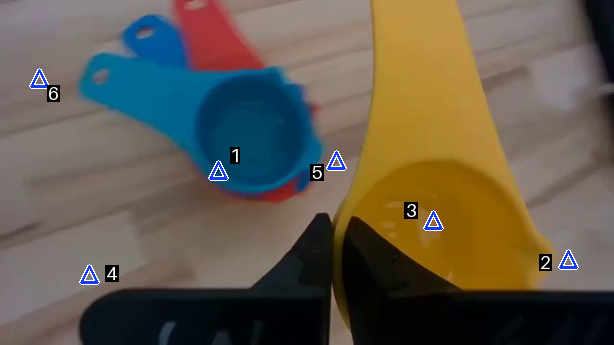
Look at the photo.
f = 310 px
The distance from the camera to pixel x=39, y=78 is 21 centimeters.
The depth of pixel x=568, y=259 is 35 centimeters.
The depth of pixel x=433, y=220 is 13 centimeters.
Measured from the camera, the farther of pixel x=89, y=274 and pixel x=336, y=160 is pixel x=336, y=160.
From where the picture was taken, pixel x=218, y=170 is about 18 centimeters away.
